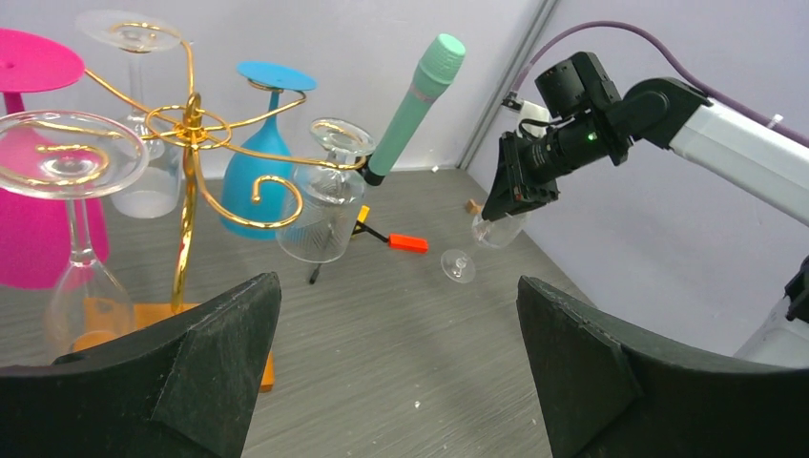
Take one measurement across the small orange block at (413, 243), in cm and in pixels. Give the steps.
Physical size ~ 7.9 cm
Opposite edges: (388, 240), (427, 246)
Apparent size = sqrt((427 - 388)**2 + (246 - 240)**2) = 39 px
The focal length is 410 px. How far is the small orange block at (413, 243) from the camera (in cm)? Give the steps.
Distance from the camera = focal length * physical size / apparent size = 410 * 7.9 / 39 = 83.1 cm
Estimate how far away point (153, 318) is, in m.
0.49
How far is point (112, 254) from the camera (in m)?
0.56
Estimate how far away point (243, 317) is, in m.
0.12
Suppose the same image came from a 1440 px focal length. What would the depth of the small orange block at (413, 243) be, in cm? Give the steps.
Distance from the camera = focal length * physical size / apparent size = 1440 * 7.9 / 39 = 291.7 cm
